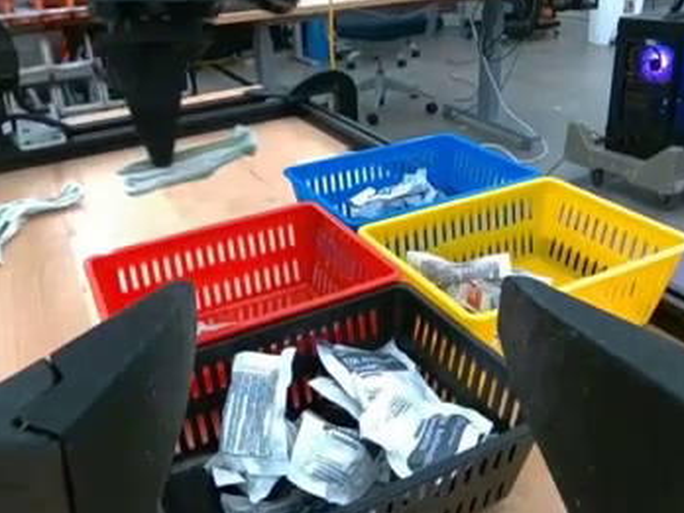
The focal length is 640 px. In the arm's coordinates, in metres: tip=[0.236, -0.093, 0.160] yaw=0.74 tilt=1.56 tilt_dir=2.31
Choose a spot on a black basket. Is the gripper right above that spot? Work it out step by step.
Black basket: at (413, 506)
Where the gripper would land: below the image
Error right in the image ~ 0.027 m
Error up in the image ~ 0.084 m
Image right, in the arm's axes = (cos(yaw), sin(yaw)) = (cos(0.74), sin(0.74)) = (0.738, 0.674)
Image up, in the arm's axes = (-sin(yaw), cos(yaw)) = (-0.674, 0.738)
Move = error right * image right + error up * image up = 0.027 * (0.738, 0.674) + 0.084 * (-0.674, 0.738) = (-0.037, 0.080) m
Goal = tip + move = (0.236, -0.093) + (-0.037, 0.080) = (0.199, -0.013) m
Distance to move = sqrt((-0.037)**2 + 0.080**2) = 0.088 m
Lined up (within 0.02 m)? 0.088 >= 0.02, so no
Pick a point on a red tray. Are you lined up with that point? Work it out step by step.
Red tray: at (278, 262)
Where the gripper would land: below the image
Error right in the image ~ -0.025 m
Error up in the image ~ 0.283 m
Image right, in the arm's axes = (cos(yaw), sin(yaw)) = (cos(0.74), sin(0.74)) = (0.738, 0.674)
Image up, in the arm's axes = (-sin(yaw), cos(yaw)) = (-0.674, 0.738)
Move = error right * image right + error up * image up = -0.025 * (0.738, 0.674) + 0.283 * (-0.674, 0.738) = (-0.209, 0.192) m
Goal = tip + move = (0.236, -0.093) + (-0.209, 0.192) = (0.027, 0.099) m
Distance to move = sqrt((-0.209)**2 + 0.192**2) = 0.284 m
Lined up (within 0.02 m)? 0.284 >= 0.02, so no
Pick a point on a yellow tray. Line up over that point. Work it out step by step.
Yellow tray: at (606, 252)
Where the gripper would land: below the image
Error right in the image ~ 0.177 m
Error up in the image ~ 0.254 m
Image right, in the arm's axes = (cos(yaw), sin(yaw)) = (cos(0.74), sin(0.74)) = (0.738, 0.674)
Image up, in the arm's axes = (-sin(yaw), cos(yaw)) = (-0.674, 0.738)
Move = error right * image right + error up * image up = 0.177 * (0.738, 0.674) + 0.254 * (-0.674, 0.738) = (-0.041, 0.307) m
Goal = tip + move = (0.236, -0.093) + (-0.041, 0.307) = (0.195, 0.214) m
Distance to move = sqrt((-0.041)**2 + 0.307**2) = 0.310 m
Lined up to begin with (within 0.02 m)? 0.310 >= 0.02, so no
